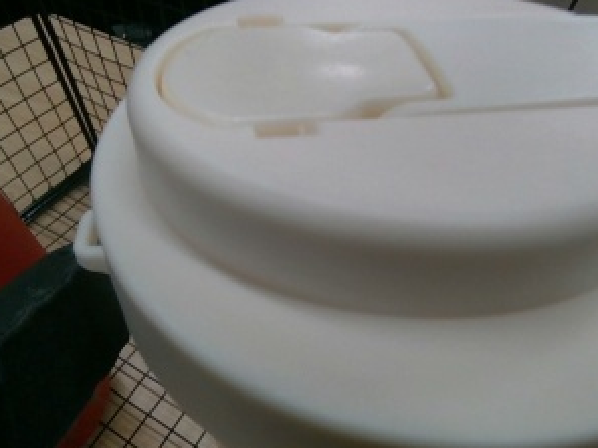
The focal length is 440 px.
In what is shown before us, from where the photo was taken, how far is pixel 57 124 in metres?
0.336

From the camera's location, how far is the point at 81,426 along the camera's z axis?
7.26 inches

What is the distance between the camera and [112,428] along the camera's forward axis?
0.197 m

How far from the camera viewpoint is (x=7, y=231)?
115mm

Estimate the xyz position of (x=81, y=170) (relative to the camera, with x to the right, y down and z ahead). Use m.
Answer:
(-0.148, -0.037, 0.301)

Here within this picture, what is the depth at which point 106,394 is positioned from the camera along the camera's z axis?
20.2 cm

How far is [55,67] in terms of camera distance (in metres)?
0.250

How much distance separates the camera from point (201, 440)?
19.5cm

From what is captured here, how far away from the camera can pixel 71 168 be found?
306 millimetres

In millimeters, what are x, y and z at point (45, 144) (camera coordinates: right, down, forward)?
(-186, -59, 322)

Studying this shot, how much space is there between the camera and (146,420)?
0.655 ft
